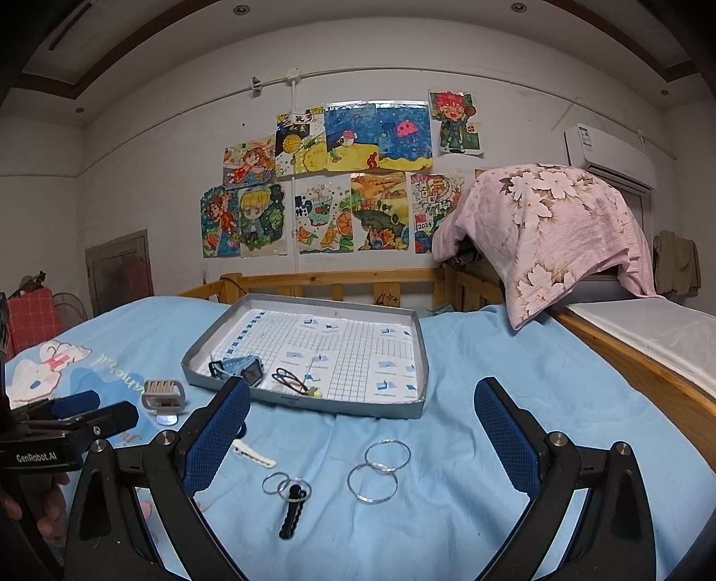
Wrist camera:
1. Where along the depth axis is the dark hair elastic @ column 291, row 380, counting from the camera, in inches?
14.9
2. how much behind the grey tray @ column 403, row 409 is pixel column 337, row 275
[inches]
37.3
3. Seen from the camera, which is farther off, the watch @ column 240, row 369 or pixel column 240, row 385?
watch @ column 240, row 369
